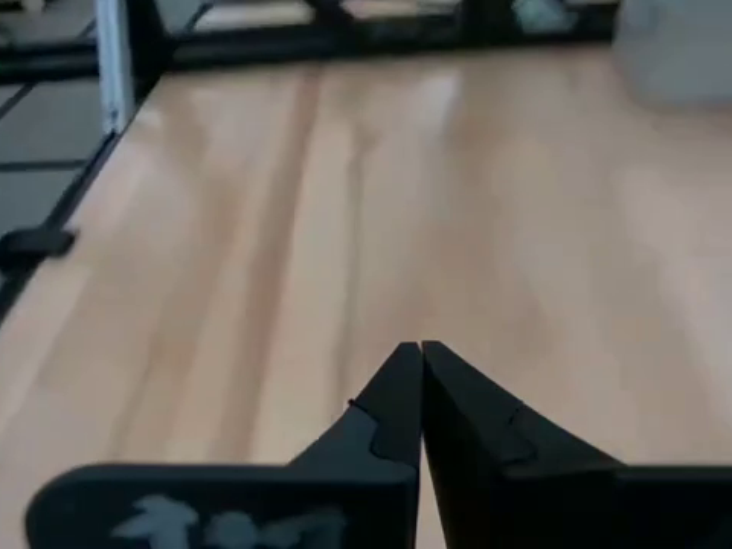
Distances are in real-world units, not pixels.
The segment joining point column 638, row 430 and point column 569, row 102 has a length of 31 cm.
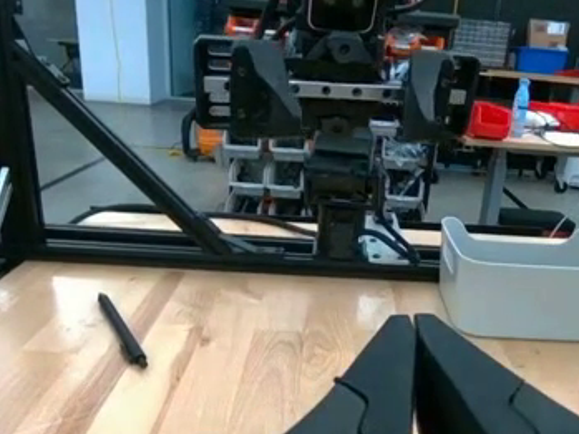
The segment joining point column 413, row 199 and point column 266, row 52 has a length of 203 cm.
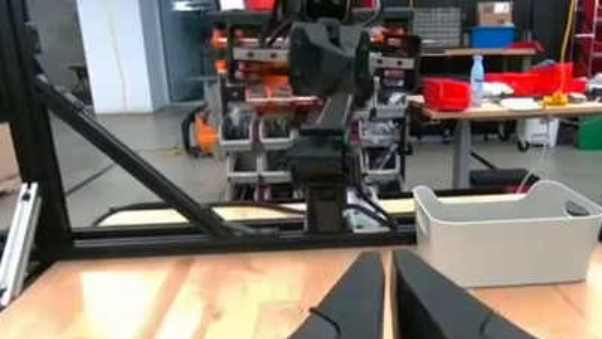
The segment joining point column 241, row 139 and point column 32, row 217 has a length of 176 cm.
